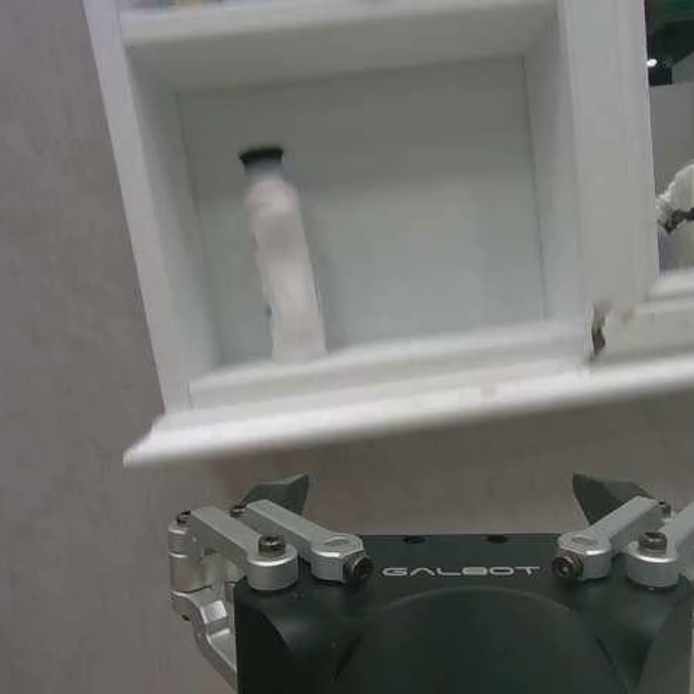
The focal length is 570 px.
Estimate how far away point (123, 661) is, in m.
0.545
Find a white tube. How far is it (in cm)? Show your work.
Location: (281, 260)
Edge pixels: (262, 146), (301, 359)
Apparent size = sqrt((301 - 262)**2 + (359 - 146)**2) = 217 px
Real size ~ 16.4 cm
Depth = focal length * real size / apparent size = 570 * 16.4 / 217 = 43.1 cm
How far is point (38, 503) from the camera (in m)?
0.523
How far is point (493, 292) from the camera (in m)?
0.516
